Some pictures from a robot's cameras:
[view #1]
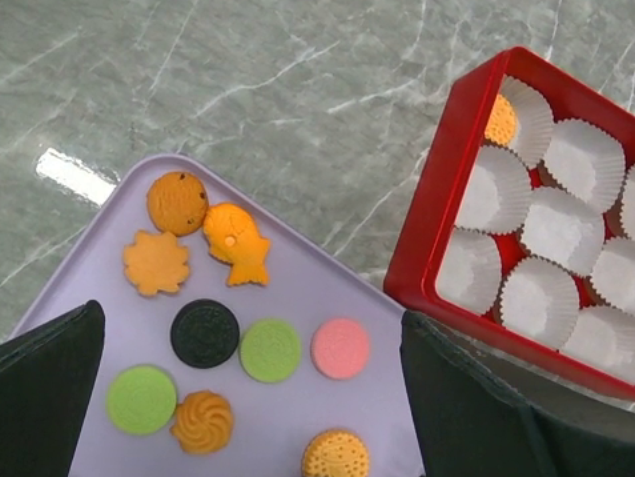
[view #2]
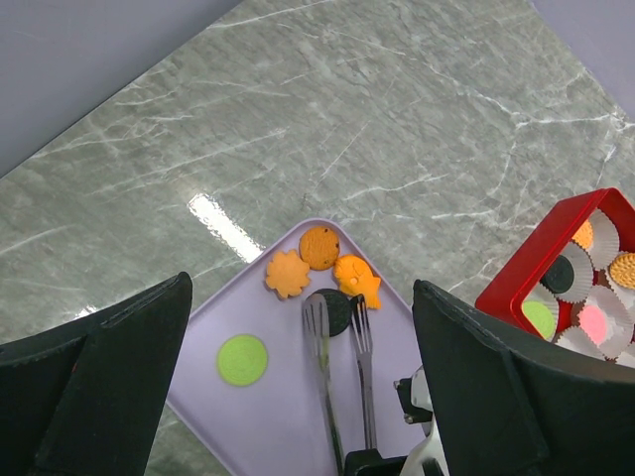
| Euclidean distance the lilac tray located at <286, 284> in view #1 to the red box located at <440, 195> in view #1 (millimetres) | 127 |
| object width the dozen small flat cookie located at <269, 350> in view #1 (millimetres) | 45 |
